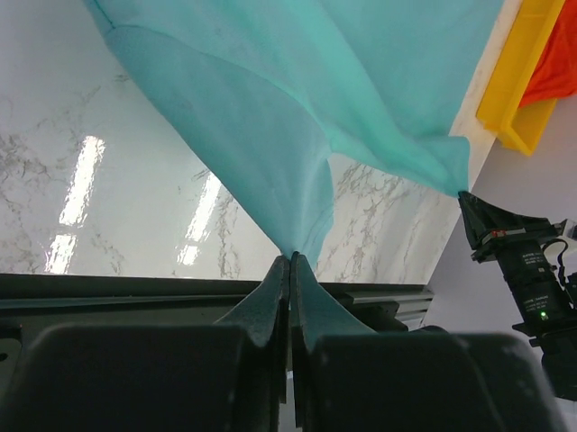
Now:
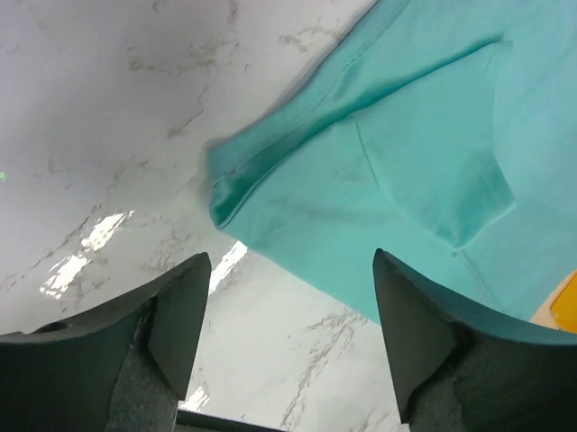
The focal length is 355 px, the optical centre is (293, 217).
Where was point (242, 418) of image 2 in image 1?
[174, 274]
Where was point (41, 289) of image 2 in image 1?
out of view
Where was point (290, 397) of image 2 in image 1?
[216, 247]
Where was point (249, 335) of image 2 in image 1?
[132, 193]
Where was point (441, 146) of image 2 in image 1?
out of view
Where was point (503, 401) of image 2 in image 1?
on the gripper
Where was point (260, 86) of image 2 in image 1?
out of view
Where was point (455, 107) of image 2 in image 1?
out of view
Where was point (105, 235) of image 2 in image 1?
out of view
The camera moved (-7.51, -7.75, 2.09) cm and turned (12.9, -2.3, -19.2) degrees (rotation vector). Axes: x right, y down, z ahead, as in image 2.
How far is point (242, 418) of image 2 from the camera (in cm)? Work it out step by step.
Match in image 1: (174, 274)
Lens distortion: small
Without the rotation = (174, 274) rotated by (-12.9, 2.3, 19.2) degrees = (158, 315)
Disparity in y = 315 - 418 = -103 px
Pixels from centre = 315 - 217 = 98 px
Depth = (focal length × move down - pixels from centre × move ahead) / disparity = (355 × (-7.75) - 98 × 2.09) / (-103) = (-2751.25 - 204.82) / (-103) = -2956.07 / (-103) = 28.7 cm
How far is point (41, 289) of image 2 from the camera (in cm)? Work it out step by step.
Match in image 1: out of view, so can't triangulate
Estimated depth ≈ 15.9 cm
